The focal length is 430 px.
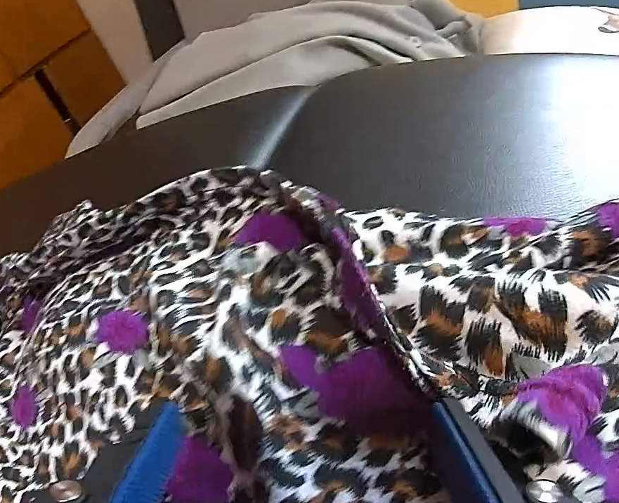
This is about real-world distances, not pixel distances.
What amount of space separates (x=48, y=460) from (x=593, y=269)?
0.818 ft

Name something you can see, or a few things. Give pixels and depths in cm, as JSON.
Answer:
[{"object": "grey garment", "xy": [304, 41], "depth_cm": 63.8}, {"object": "black padded table", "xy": [514, 124], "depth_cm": 24.0}]

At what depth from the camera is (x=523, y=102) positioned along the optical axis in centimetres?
25.5

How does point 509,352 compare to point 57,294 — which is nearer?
point 509,352

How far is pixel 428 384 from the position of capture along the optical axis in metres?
0.12

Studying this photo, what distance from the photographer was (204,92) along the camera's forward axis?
68.3 cm

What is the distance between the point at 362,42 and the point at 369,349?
0.59m

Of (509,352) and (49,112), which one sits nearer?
(509,352)

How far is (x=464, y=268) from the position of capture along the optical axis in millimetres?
152

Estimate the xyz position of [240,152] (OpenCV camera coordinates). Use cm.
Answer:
(-5.5, -8.0, 33.9)

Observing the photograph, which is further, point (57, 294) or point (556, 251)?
point (57, 294)

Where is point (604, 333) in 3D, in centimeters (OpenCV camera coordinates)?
(8.9, 2.3, 10.7)

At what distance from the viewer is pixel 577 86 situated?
250 millimetres

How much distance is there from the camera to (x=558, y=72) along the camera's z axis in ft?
0.89

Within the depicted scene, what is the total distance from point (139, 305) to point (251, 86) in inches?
20.89

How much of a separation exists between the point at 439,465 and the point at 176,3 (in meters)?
1.09

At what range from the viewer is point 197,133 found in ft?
1.34

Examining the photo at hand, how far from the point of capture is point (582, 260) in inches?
5.35
